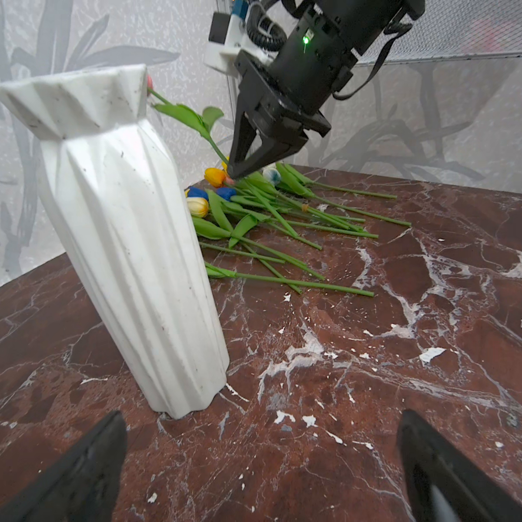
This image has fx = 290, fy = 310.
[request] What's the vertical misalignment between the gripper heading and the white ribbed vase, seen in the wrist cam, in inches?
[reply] I'd say 1.2 inches up.
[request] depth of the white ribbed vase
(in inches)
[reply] I'd estimate 6.2 inches.
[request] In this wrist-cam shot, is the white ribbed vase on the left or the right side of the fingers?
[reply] left
